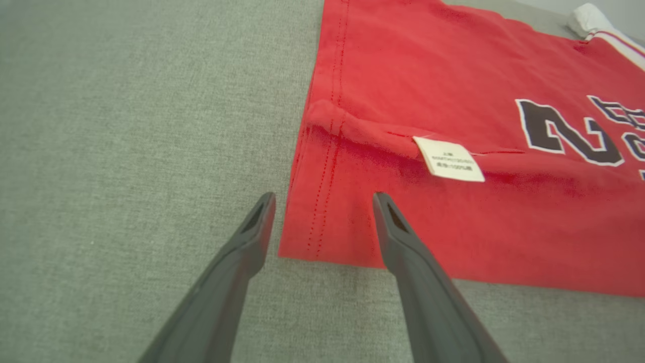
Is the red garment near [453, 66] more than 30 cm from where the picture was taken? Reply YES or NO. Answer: NO
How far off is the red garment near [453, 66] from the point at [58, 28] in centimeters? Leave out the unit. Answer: 29.2
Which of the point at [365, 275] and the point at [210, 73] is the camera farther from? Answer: point at [210, 73]
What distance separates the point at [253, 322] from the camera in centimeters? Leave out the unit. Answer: 10.8
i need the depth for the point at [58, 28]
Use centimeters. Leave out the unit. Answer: 17.0
